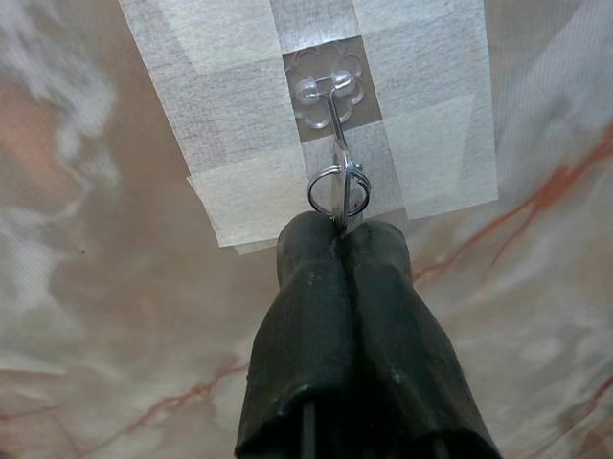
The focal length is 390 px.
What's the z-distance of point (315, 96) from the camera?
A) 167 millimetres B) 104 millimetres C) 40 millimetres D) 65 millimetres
B) 104 millimetres

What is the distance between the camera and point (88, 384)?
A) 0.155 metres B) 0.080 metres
A) 0.155 metres

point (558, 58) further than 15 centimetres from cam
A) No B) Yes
A) No

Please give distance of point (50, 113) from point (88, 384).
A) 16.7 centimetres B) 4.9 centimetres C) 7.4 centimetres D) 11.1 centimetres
D) 11.1 centimetres

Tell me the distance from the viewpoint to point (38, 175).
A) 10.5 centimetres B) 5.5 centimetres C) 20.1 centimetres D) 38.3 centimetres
A) 10.5 centimetres

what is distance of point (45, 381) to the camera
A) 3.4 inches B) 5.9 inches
B) 5.9 inches

